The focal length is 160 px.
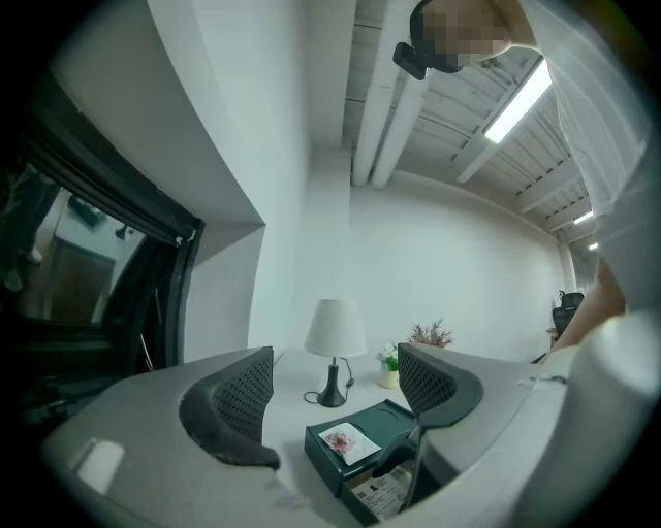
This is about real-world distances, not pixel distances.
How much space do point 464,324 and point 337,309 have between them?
1.562 meters

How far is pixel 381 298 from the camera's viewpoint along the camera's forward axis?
124.7 centimetres

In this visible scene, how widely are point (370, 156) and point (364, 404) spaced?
63.61 inches

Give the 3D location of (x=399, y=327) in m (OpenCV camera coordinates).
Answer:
(0.564, 0.528, 1.192)

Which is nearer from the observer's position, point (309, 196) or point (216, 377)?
point (216, 377)

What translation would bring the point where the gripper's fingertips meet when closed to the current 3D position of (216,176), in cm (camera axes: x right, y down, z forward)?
(-28.2, -26.3, 18.1)

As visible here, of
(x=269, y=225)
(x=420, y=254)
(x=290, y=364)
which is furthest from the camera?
(x=420, y=254)

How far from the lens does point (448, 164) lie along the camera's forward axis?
155.2 centimetres

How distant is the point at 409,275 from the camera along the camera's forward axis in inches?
51.33

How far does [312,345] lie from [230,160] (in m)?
0.529

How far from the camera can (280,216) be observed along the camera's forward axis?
671mm

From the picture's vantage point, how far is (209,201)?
386 millimetres

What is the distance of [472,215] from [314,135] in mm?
2057

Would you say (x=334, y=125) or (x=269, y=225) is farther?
(x=334, y=125)

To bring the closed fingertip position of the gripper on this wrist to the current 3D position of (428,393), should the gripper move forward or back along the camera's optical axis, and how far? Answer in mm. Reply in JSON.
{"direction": "back", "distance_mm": 55}

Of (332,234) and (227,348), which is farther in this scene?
(332,234)

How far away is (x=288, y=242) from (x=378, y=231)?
0.878 metres

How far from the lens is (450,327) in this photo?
120.1 centimetres

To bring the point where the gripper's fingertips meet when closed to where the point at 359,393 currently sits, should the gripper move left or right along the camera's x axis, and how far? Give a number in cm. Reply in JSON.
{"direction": "right", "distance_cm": 9.9}

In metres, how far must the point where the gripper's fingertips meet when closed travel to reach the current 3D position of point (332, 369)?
0.463

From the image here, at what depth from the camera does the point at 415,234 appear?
1.405 meters

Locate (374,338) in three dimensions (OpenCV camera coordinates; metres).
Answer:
(0.344, 0.601, 1.163)

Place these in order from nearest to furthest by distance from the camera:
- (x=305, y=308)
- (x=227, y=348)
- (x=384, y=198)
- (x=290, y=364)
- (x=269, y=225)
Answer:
(x=227, y=348)
(x=269, y=225)
(x=290, y=364)
(x=305, y=308)
(x=384, y=198)

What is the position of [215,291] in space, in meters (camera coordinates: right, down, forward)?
(-0.400, 0.092, 0.459)

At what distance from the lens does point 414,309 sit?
123.3 centimetres

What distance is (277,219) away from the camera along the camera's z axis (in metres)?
0.635

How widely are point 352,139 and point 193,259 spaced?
1.893 meters
